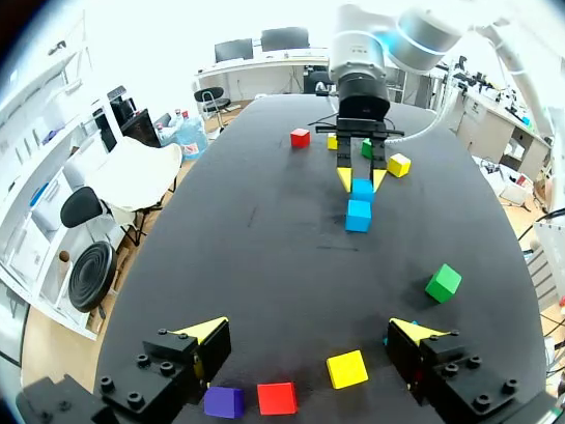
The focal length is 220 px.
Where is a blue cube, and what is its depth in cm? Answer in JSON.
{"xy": [358, 216], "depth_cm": 27.2}
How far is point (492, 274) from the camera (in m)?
0.243
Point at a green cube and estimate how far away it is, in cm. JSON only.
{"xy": [444, 284], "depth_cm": 21.1}
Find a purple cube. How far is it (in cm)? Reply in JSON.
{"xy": [225, 402], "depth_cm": 14.6}
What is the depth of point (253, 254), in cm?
27.6
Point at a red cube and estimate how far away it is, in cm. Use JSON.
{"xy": [278, 400], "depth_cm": 15.1}
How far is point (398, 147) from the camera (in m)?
0.437
